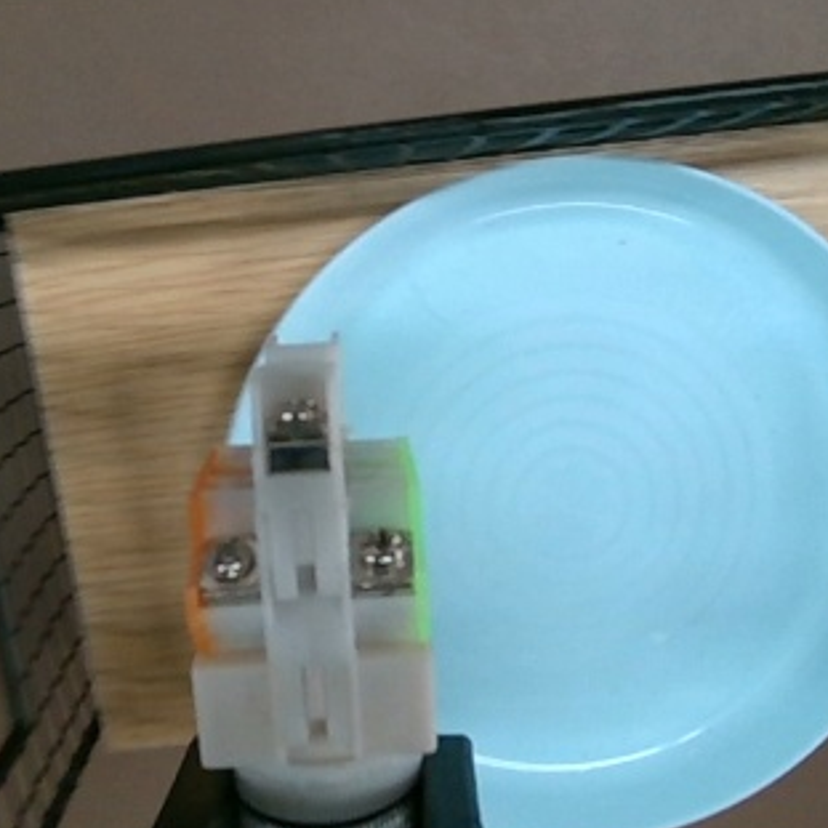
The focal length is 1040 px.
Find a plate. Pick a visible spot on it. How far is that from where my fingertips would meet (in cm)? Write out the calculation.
Where the fingertips would meet: pixel (332, 795), depth ≈ 16.4 cm
Plate: pixel (658, 406), depth ≈ 27.6 cm
Ahead = object depth - fingertip depth = 27.6 - 16.4 = 11.2 cm
Right of the fingertips ≈ 8.0 cm
Down from the fingertips ≈ -6.2 cm
Straight-line distance = √(ahead² + right² + down²) = √(11.2² + 8.0² + (-6.2)²) = 15.1 cm
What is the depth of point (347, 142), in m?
0.223
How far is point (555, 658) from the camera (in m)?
0.290
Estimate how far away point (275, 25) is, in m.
0.407
